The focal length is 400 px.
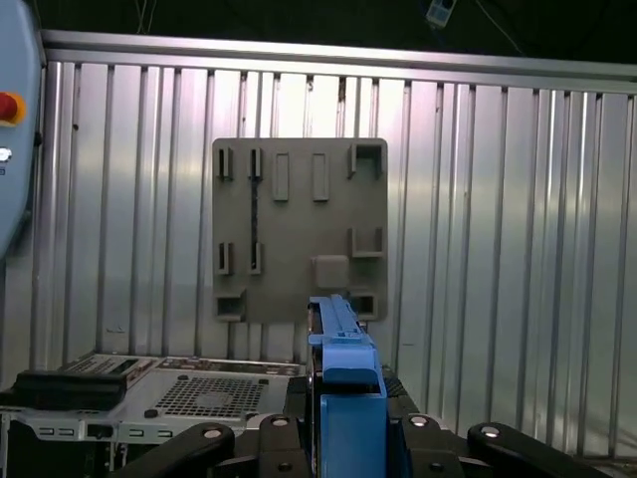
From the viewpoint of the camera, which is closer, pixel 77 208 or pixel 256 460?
pixel 256 460

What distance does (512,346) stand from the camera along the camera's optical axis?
48.1 cm

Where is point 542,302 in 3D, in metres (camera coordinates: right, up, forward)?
(0.278, -0.071, 0.482)

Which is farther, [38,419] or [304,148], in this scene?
[304,148]

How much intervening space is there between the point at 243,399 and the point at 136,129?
1.106 feet

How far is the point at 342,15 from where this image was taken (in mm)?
1296

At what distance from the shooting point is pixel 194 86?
0.47m

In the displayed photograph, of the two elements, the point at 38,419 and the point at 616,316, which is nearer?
the point at 38,419

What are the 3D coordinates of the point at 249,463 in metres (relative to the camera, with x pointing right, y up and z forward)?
(-0.017, -0.055, 0.099)

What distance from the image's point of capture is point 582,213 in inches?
18.97

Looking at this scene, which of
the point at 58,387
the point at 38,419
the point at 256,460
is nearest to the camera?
the point at 256,460

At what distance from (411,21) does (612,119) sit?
3.293ft

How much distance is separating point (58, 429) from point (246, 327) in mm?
213

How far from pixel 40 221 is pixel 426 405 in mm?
519

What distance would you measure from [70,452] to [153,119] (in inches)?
15.05

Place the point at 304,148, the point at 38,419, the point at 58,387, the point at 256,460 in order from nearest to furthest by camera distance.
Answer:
the point at 256,460 < the point at 38,419 < the point at 58,387 < the point at 304,148

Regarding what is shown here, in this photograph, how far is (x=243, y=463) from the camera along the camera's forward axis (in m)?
0.10

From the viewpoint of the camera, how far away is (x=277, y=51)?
47.1 centimetres

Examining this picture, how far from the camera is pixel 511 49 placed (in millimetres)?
1305

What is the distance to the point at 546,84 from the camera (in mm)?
477

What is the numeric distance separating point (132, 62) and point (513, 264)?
0.52m

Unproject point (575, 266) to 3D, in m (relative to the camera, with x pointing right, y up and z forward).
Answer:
(0.320, -0.027, 0.482)

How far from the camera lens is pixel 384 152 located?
0.44 meters
